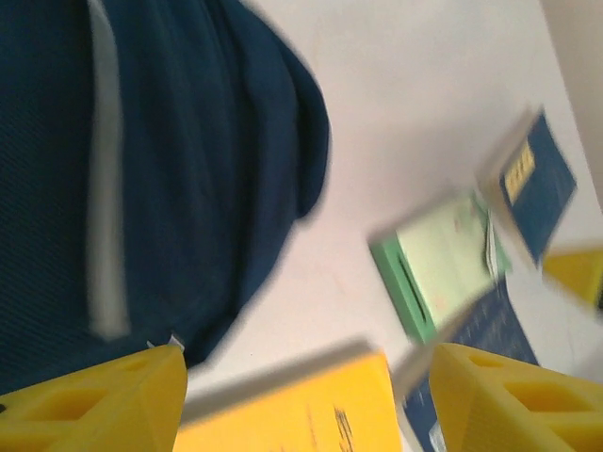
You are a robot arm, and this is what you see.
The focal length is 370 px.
the orange paper notebook at pixel (301, 414) further than 0.53 m from cam
(Y/N)
N.
the spot at pixel (464, 282) further than 0.2 m from cam
(Y/N)
Y.
the pale green notebook at pixel (439, 268) further than 0.2 m from cam
(Y/N)
Y.
the student bag at pixel (170, 160) further than 0.3 m from cam
(Y/N)
N.
